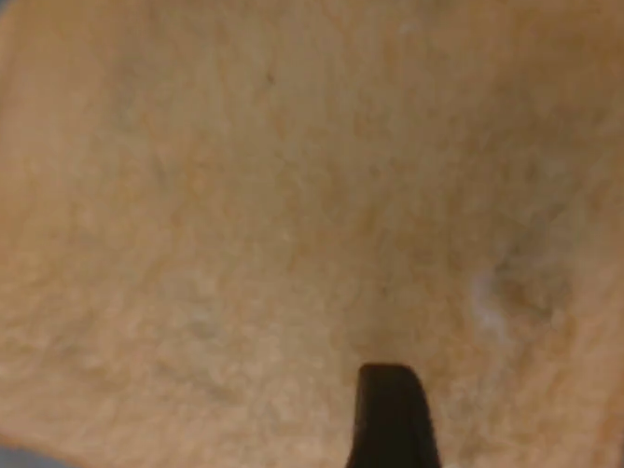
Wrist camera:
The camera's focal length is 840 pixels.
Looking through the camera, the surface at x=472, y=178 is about 0.147 meters away.
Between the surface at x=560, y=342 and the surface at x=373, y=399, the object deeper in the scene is the surface at x=560, y=342.
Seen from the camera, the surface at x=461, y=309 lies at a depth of 0.147 meters.
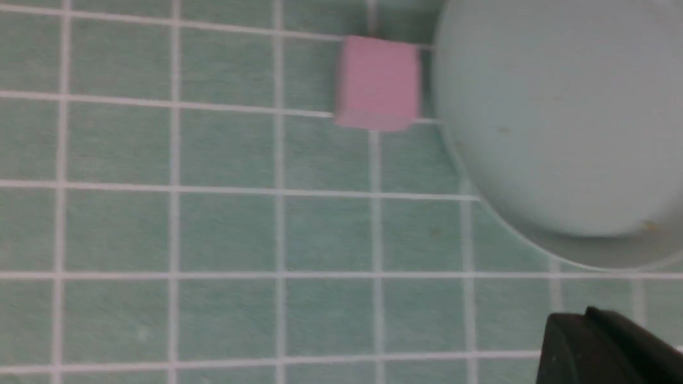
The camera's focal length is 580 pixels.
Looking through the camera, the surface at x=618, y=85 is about 0.336 meters away.
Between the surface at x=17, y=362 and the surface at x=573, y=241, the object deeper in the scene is the surface at x=573, y=241.
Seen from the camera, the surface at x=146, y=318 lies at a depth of 0.253 meters.
